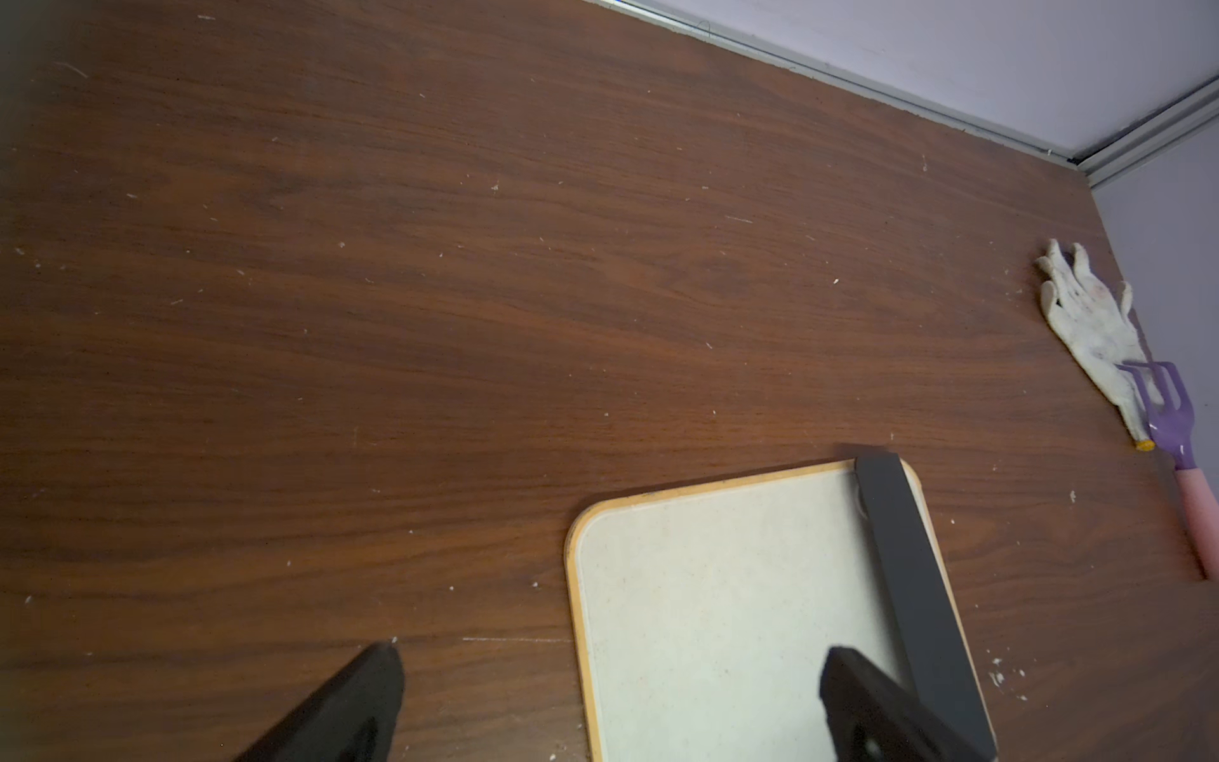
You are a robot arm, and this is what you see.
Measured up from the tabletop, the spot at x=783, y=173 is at 0.0 cm.
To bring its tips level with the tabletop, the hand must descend 12.1 cm.
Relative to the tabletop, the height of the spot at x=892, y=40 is 2.9 cm.
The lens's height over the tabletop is 22.2 cm.
